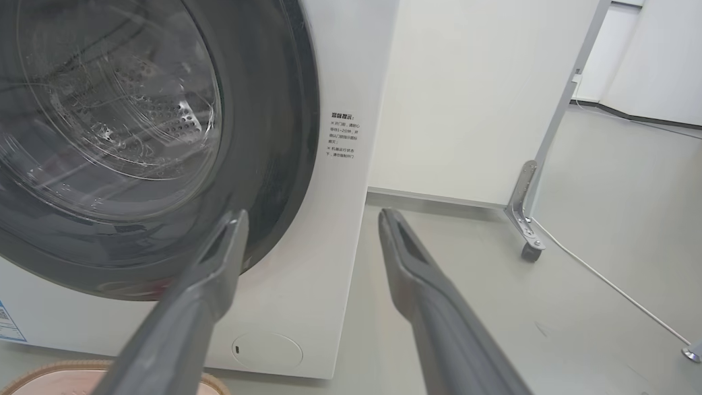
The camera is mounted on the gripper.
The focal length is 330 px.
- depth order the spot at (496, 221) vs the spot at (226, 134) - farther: The spot at (496, 221).
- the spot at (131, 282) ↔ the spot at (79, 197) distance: 11 centimetres.
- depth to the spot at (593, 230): 108 centimetres.
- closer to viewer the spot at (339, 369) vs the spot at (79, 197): The spot at (79, 197).
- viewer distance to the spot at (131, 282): 37 centimetres.
